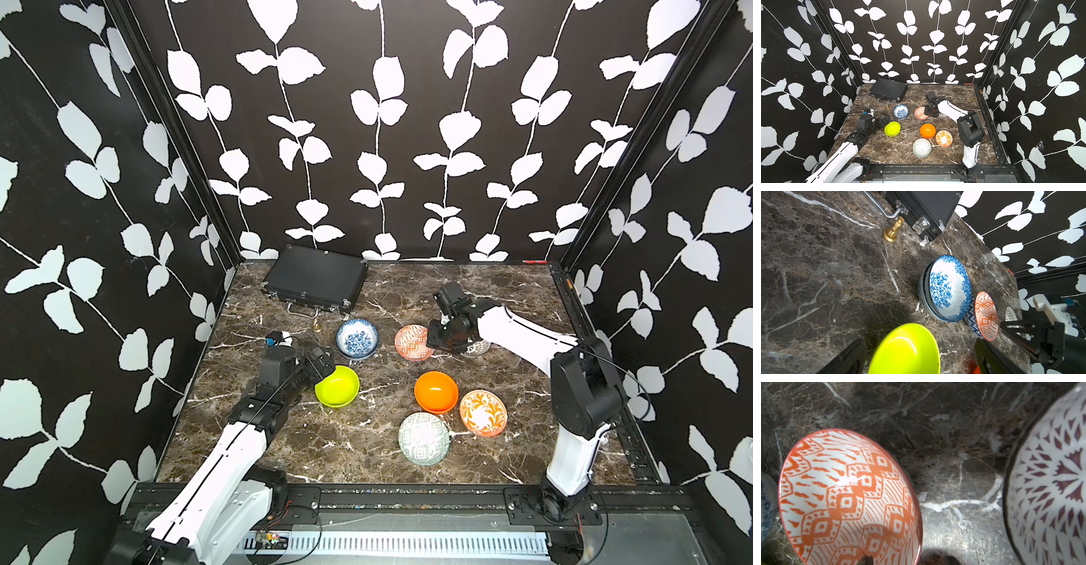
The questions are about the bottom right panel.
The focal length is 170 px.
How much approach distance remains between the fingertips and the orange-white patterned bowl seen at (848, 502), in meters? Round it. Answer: 0.06 meters.
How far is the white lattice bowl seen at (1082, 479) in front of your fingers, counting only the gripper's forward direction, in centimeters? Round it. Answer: 3 centimeters.
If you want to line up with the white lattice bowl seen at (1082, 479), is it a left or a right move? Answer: Right.
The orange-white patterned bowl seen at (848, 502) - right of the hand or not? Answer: No.
